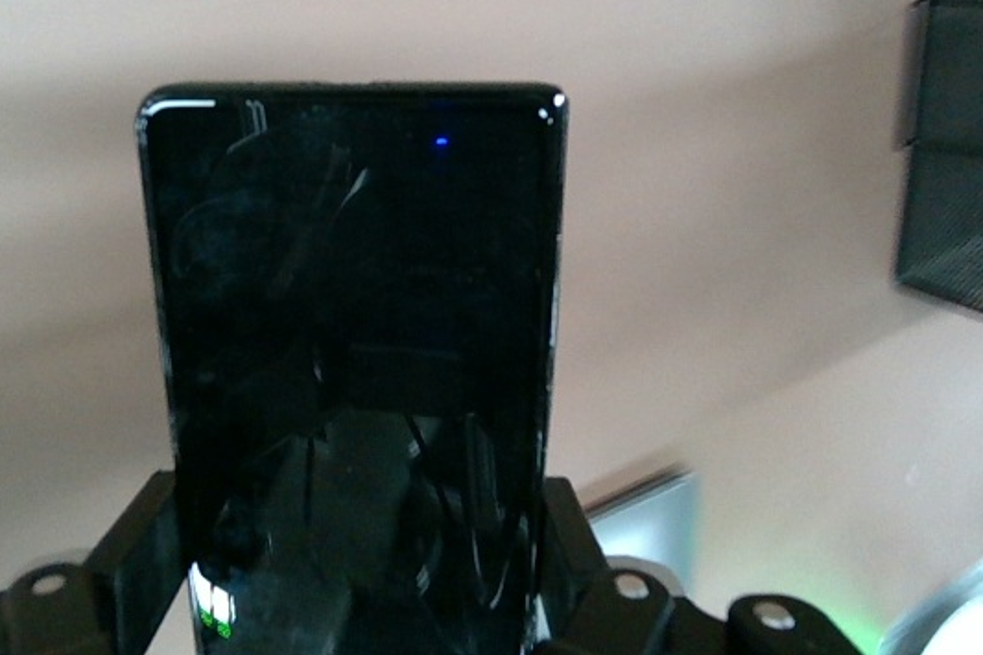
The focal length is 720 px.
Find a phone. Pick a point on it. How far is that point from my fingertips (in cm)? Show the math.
Where the fingertips would meet: pixel (361, 501), depth ≈ 16.4 cm
Phone: pixel (356, 237), depth ≈ 12.1 cm
Ahead = object depth - fingertip depth = 12.1 - 16.4 = -4.3 cm
Right of the fingertips ≈ 0.2 cm
Down from the fingertips ≈ -6.1 cm
Straight-line distance = sqrt(ahead^2 + right^2 + down^2) = sqrt((-4.3)^2 + 0.2^2 + (-6.1)^2) = 7.5 cm
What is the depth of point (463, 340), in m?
0.125
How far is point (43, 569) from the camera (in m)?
0.112
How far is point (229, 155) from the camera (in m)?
0.120
